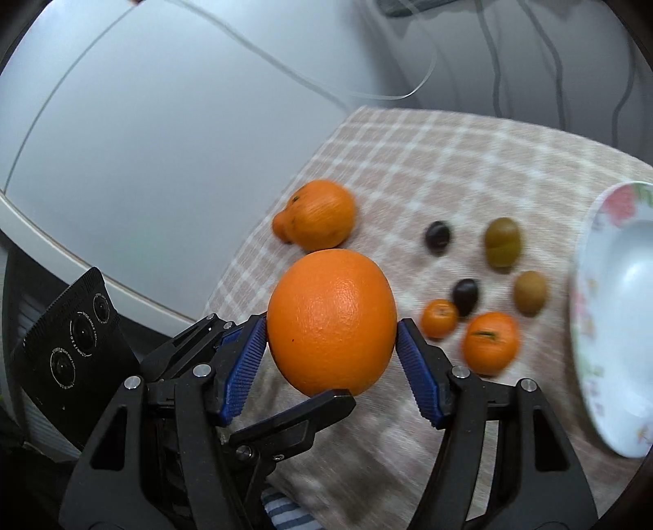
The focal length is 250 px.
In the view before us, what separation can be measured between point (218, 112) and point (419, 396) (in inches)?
14.18

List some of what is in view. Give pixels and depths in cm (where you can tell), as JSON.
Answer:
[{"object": "checked tabletop", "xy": [429, 171], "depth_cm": 22.6}, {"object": "large round orange", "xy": [332, 322], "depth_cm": 9.5}, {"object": "white floral plate", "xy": [620, 318]}]

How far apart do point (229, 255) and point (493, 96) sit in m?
0.544

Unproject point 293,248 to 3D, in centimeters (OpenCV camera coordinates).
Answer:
(-3.9, -1.1, 28.1)

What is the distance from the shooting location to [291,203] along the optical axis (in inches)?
9.19

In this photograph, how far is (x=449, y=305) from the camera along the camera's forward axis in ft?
0.452

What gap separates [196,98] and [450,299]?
359 millimetres

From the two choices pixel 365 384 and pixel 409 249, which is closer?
pixel 365 384

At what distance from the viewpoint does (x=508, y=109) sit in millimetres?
313

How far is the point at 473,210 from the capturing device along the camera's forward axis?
7.06 inches

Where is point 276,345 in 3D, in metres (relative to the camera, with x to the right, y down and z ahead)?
(-0.023, 0.038, 0.104)

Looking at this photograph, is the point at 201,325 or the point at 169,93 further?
the point at 169,93

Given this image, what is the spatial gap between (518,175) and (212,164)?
13.93 inches

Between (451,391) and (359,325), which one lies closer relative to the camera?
(451,391)

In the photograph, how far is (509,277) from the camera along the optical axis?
0.459 ft

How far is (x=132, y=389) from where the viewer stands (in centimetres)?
5.6

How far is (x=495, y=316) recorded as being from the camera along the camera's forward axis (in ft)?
0.371

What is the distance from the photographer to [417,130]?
26.5cm
